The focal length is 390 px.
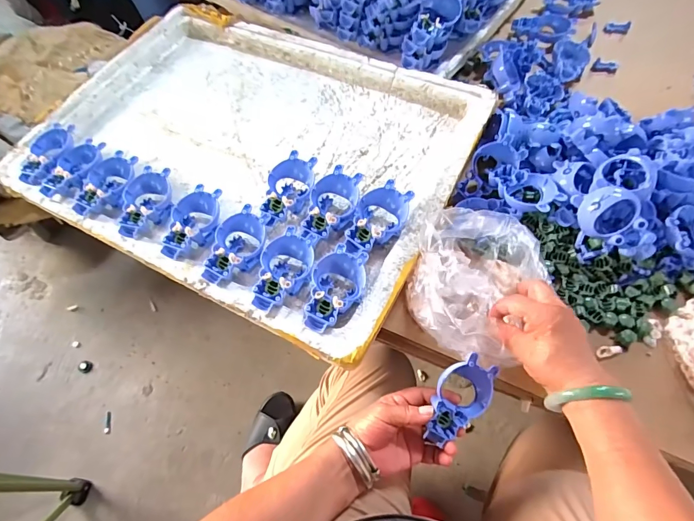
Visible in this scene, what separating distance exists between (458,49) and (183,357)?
85.8 cm

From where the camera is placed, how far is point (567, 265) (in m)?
0.49

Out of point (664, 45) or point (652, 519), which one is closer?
point (652, 519)

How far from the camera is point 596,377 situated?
35.8 cm

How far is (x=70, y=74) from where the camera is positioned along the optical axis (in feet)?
3.01

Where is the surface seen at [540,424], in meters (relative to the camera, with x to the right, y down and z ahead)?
(0.253, 0.216, 0.514)

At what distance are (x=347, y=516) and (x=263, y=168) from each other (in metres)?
0.44

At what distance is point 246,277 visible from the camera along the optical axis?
1.582 feet

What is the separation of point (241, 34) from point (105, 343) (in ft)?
2.50

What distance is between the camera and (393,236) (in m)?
0.49

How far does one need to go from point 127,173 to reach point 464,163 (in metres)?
0.45

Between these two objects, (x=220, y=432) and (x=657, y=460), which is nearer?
(x=657, y=460)

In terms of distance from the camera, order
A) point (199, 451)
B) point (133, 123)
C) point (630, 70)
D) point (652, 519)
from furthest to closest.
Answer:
point (199, 451), point (630, 70), point (133, 123), point (652, 519)

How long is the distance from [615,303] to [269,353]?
2.232ft

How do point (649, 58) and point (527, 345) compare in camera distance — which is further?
point (649, 58)

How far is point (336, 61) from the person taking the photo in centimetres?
64.5

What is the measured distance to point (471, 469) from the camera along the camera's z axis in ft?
2.53

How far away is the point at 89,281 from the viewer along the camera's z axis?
101.4cm

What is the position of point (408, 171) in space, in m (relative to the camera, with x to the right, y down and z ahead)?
(0.083, -0.120, 0.552)

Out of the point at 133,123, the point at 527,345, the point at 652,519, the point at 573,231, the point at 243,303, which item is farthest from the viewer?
the point at 133,123

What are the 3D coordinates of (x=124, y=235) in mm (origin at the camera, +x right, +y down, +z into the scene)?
(-279, -30, 487)

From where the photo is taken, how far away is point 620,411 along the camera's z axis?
33.9cm

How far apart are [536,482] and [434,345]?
19.9 centimetres
